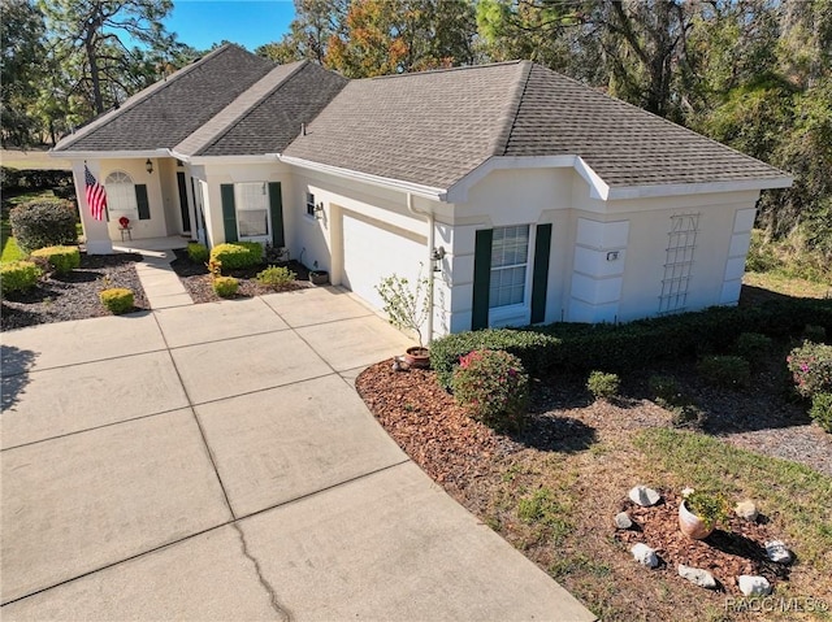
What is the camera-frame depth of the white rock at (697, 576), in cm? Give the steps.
Edge pixels: (677, 570), (717, 583)
Actual size across the line of sight ~ 38.1 cm
Apparent size = sqrt((717 - 677)**2 + (583 - 570)**2) = 42 px
Focal length ~ 550 px
Depth = focal length * actual size / apparent size = 550 * 38.1 / 42 = 498.9 cm
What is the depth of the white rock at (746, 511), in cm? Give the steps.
Edge pixels: (734, 511), (758, 511)
Actual size across the line of sight ~ 26.2 cm
Apparent size = 758 - 734 = 24 px
Depth = focal length * actual size / apparent size = 550 * 26.2 / 24 = 600.4 cm
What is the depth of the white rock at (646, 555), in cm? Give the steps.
Edge pixels: (631, 547), (659, 564)
Actual size across the line of sight ~ 30.5 cm
Apparent size = sqrt((659 - 631)**2 + (564 - 547)**2) = 33 px
Depth = focal length * actual size / apparent size = 550 * 30.5 / 33 = 508.3 cm
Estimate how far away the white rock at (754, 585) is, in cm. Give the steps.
Edge pixels: (738, 585), (771, 585)
Actual size across the line of sight ~ 29.1 cm
Apparent size = 771 - 738 = 33 px
Depth = focal length * actual size / apparent size = 550 * 29.1 / 33 = 485.0 cm
